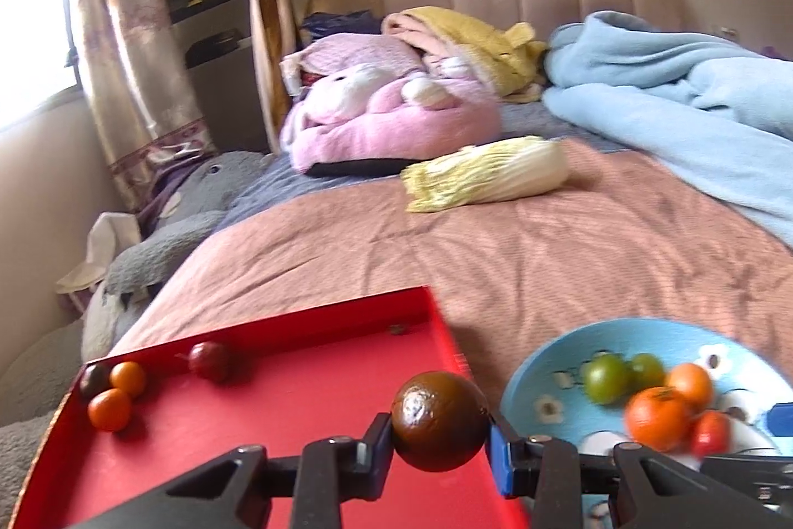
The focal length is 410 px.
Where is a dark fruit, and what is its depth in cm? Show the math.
Location: (440, 412)
Edges: (435, 371), (445, 470)
Span in the image = √((445 - 435)² + (470 - 371)²) = 100 px
True span ≈ 3.6 cm
Distance = focal length × true span / span in the image = 410 × 3.6 / 100 = 14.8 cm
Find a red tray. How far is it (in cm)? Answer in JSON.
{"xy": [314, 374], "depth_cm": 30.1}
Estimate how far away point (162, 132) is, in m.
1.138
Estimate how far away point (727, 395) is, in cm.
24.0
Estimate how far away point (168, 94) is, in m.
1.089
